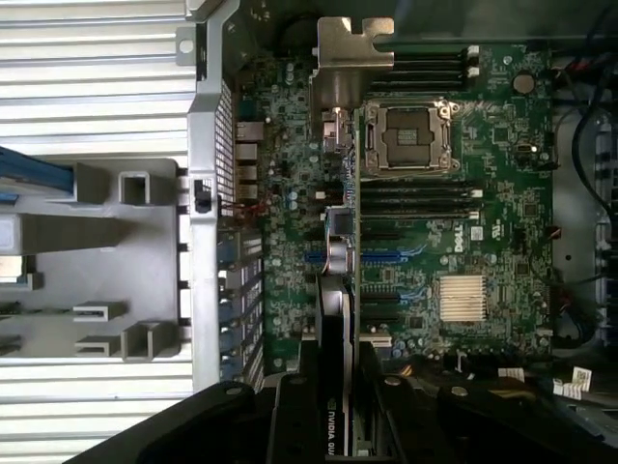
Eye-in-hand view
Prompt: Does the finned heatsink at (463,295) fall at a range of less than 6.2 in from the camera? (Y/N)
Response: N.

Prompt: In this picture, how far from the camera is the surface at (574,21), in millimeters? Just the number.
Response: 335

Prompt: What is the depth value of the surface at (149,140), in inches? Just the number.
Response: 15.7

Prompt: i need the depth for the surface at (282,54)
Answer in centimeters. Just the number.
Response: 37.1

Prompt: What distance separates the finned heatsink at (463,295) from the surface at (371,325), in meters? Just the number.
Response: 0.094

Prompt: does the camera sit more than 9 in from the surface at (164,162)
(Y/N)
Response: Y.

